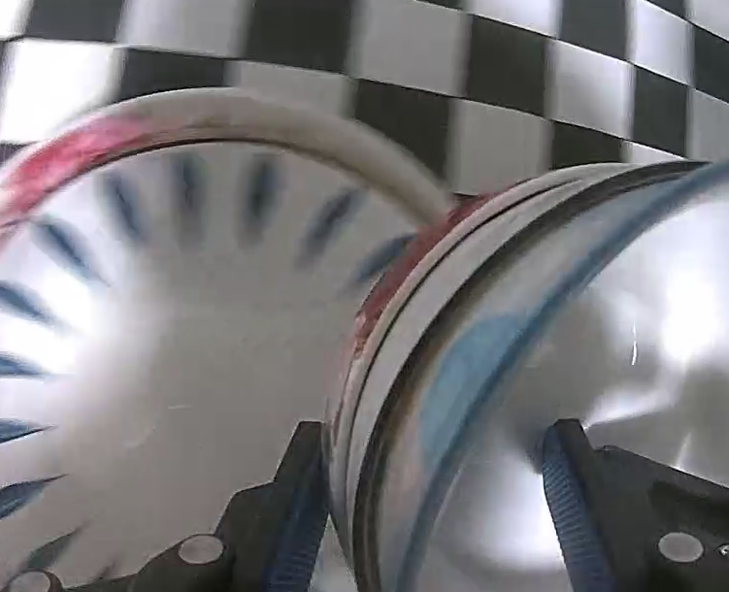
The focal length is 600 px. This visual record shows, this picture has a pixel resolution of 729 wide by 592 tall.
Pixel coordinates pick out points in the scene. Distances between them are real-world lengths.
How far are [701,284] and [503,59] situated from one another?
156 millimetres

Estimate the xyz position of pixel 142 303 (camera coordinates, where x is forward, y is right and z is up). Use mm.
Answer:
(193, -76, -3)

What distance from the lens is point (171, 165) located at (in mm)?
178

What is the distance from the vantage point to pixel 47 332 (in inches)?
6.94

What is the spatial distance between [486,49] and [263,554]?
0.228 m

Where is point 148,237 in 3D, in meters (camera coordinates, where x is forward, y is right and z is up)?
(0.187, -0.072, 0.019)

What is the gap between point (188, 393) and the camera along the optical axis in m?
0.203

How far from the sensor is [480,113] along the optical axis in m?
0.242

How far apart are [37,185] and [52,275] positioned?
29mm

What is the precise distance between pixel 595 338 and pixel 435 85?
0.141 m

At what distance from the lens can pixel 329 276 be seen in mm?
206

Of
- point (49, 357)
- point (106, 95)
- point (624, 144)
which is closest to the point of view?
point (49, 357)

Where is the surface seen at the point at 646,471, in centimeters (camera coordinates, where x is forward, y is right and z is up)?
(12.2, 6.4, -4.1)

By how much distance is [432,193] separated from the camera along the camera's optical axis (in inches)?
7.67

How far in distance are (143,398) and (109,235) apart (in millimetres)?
58

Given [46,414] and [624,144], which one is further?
[624,144]

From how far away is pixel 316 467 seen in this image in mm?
104

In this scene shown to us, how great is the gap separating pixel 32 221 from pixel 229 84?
0.303 ft

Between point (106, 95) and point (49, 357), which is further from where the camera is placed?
point (106, 95)

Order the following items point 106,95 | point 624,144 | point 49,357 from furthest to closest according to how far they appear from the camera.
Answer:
point 624,144 → point 106,95 → point 49,357

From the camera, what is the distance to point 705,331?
0.130m

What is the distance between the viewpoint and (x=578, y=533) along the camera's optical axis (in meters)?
0.085

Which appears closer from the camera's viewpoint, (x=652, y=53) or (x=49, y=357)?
(x=49, y=357)
